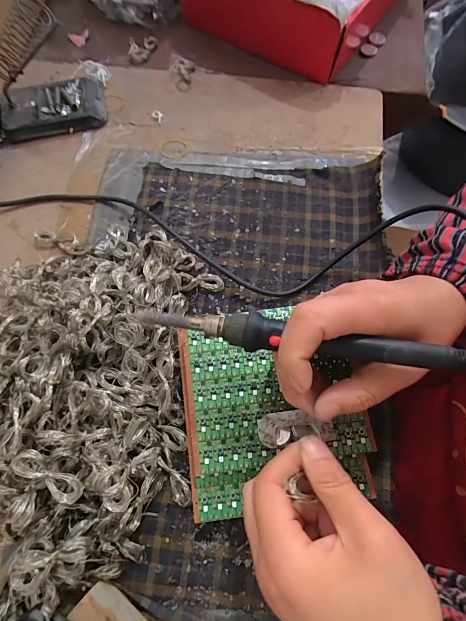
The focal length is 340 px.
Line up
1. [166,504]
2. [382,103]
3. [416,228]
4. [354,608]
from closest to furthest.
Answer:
[354,608] → [166,504] → [382,103] → [416,228]

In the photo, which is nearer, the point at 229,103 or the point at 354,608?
the point at 354,608

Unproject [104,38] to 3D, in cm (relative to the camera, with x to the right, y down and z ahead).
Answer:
(-16.1, -33.6, 45.2)

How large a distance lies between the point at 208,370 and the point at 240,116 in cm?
30.6

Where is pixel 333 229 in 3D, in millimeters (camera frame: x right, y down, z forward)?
(98, -76, 342)

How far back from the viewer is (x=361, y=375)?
0.192 meters

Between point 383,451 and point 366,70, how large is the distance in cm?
42.6

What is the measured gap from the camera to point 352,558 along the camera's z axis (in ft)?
0.480

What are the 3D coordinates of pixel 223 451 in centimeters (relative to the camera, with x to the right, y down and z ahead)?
(-0.7, 9.9, 22.7)

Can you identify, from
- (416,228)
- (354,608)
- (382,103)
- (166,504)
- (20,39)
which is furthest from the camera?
(416,228)

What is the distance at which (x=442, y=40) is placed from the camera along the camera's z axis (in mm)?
669

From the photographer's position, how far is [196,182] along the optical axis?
0.364 metres

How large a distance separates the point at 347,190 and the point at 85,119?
0.290 metres

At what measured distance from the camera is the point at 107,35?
454 millimetres

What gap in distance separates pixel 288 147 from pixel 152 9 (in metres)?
0.257

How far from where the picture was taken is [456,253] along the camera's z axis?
220 millimetres

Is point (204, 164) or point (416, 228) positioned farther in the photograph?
point (416, 228)

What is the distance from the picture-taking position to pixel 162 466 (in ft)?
0.816

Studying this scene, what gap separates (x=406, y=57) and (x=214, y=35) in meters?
0.235

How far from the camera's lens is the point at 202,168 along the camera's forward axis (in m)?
0.371

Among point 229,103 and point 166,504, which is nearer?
point 166,504

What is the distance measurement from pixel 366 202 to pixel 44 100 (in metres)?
0.362

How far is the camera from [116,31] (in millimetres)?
458
